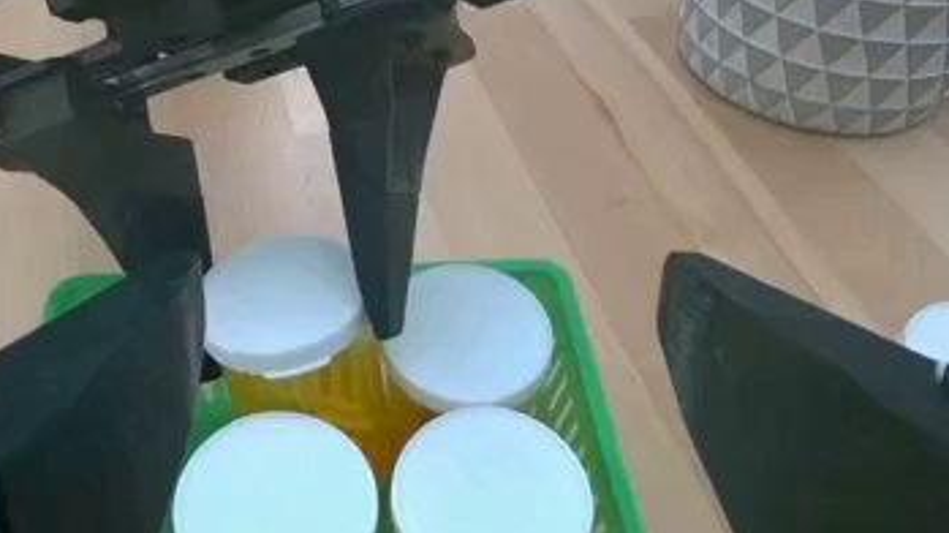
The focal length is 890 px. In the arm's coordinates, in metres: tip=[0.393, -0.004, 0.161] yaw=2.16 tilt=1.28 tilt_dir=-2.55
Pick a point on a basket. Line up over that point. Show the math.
Basket: at (572, 316)
Spot straight below the gripper: below the picture
Offset right in the picture ≈ 0.048 m
Offset up in the picture ≈ 0.097 m
Picture right, in the arm's axes = (cos(yaw), sin(yaw)) = (cos(2.16), sin(2.16)) = (-0.556, 0.831)
Picture up, in the arm's axes = (-sin(yaw), cos(yaw)) = (-0.831, -0.556)
Move = offset right × picture right + offset up × picture up = 0.048 × (-0.556, 0.831) + 0.097 × (-0.831, -0.556) = (-0.107, -0.014) m
Goal = tip + move = (0.393, -0.004) + (-0.107, -0.014) = (0.286, -0.018) m
Distance to move = √((-0.107)² + (-0.014)²) = 0.108 m
Lined up to begin with (within 0.02 m)? 0.108 ≥ 0.02, so no
